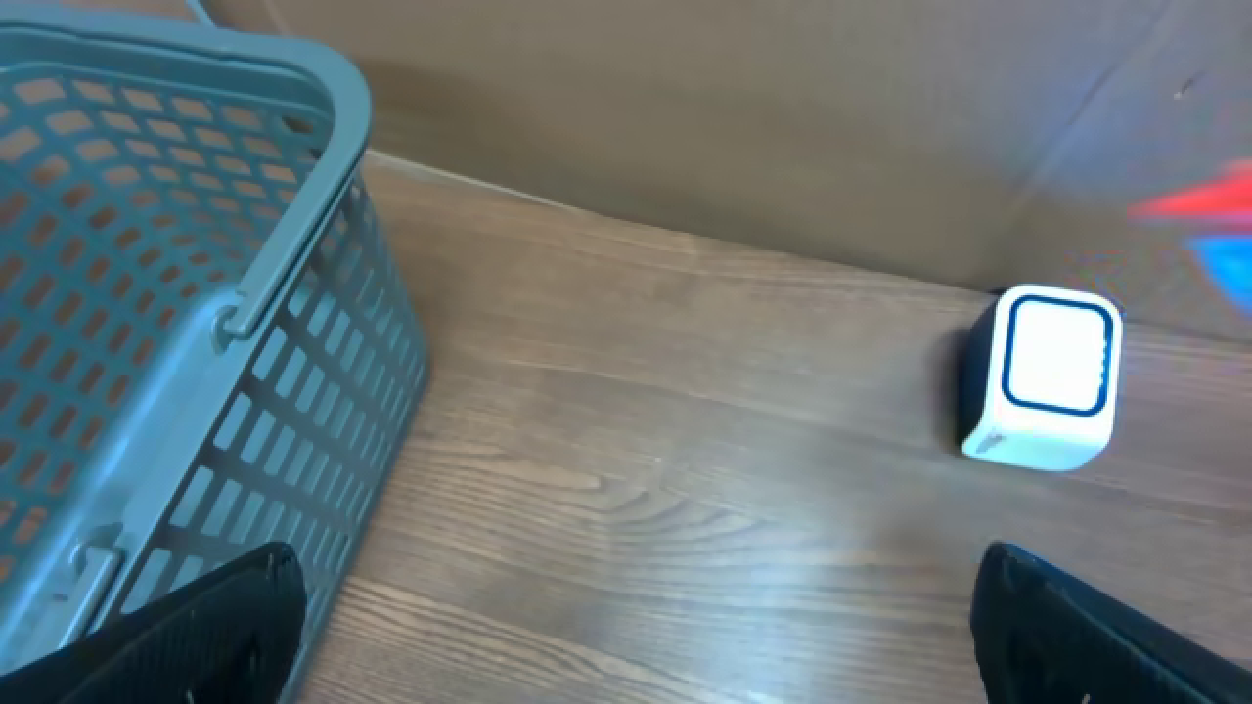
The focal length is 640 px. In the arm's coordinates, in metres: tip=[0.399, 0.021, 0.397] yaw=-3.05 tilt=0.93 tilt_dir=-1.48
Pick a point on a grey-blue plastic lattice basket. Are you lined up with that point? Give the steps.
Grey-blue plastic lattice basket: pixel (216, 343)
Going straight down, the gripper lands at: (629, 659)
Gap right in the picture ≈ -0.181 m
Gap up in the picture ≈ 0.117 m
Picture right, in the arm's axes = (cos(yaw), sin(yaw)) = (cos(-3.05), sin(-3.05)) = (-0.996, -0.091)
Picture up, in the arm's axes = (-sin(yaw), cos(yaw)) = (0.091, -0.996)
Move = gap right · picture right + gap up · picture up = -0.181 · (-0.996, -0.091) + 0.117 · (0.091, -0.996) = (0.191, -0.100) m
Target = tip + move = (0.399, 0.021) + (0.191, -0.100) = (0.590, -0.079) m
Distance to move = √(0.191² + (-0.100)²) = 0.216 m
Lined up (within 0.02 m)? 0.216 ≥ 0.02, so no
